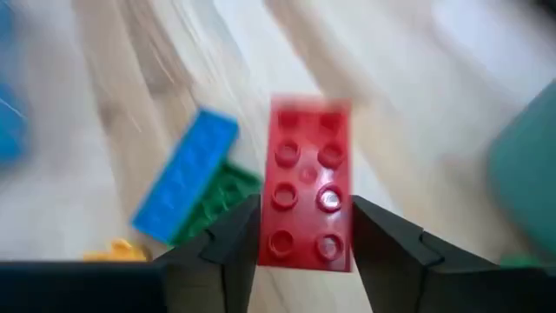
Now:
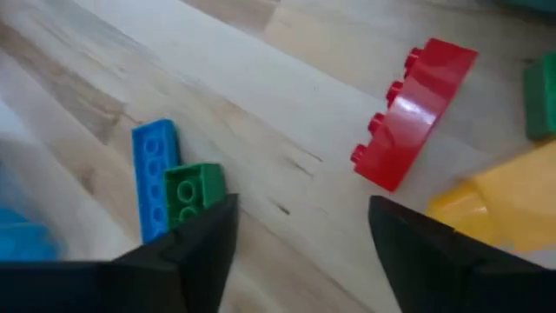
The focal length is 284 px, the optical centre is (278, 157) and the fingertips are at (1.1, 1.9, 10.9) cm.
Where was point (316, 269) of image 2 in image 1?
out of view
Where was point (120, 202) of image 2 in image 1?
[132, 155]
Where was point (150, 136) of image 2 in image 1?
[212, 123]
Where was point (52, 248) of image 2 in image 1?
[17, 148]
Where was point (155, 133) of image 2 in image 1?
[218, 124]
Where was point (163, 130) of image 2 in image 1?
[228, 127]
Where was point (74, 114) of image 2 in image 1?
[137, 55]
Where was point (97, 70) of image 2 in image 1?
[187, 42]
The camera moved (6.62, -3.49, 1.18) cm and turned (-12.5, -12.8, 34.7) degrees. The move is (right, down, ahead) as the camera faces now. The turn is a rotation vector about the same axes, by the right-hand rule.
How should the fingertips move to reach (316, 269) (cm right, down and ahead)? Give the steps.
In image 1: out of view, so can't triangulate
Depth ≈ 16.0 cm
Right of the camera = (x - centre x) * depth / focal length = (316 - 278) * 16.0 / 284 = 2.1 cm
Down from the camera = (y - centre y) * depth / focal length = (269 - 157) * 16.0 / 284 = 6.3 cm
Offset = (right, down, depth) - fingertips = (2.1, 6.3, 16.0) - (1.1, 1.9, 10.9) = (1.0, 4.4, 5.1) cm
Between the fingers? no
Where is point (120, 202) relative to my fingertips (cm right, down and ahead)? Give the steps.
In image 1: (132, 155)
Lens distortion: small
With the camera's turn undone = (132, 155) rotated by (12.5, 12.8, -34.7) degrees = (207, 158)
Parallax in x = 207 - 120 = 87 px
Pixels from centre = 207 - 278 = -71 px
Depth = (focal length * move right - pixels from centre * move ahead) / parallax = (284 * 6.62 - (-71) * 1.18) / 87 = (1880.08 - (-83.78)) / 87 = 1963.86 / 87 = 22.6 cm
Right of the camera = (x - centre x) * depth / focal length = (120 - 278) * 22.6 / 284 = -12.6 cm
Down from the camera = (y - centre y) * depth / focal length = (202 - 157) * 22.6 / 284 = 3.6 cm
Offset = (right, down, depth) - fingertips = (-12.6, 3.6, 22.6) - (1.1, 1.9, 10.9) = (-13.7, 1.7, 11.7) cm
Between the fingers? no
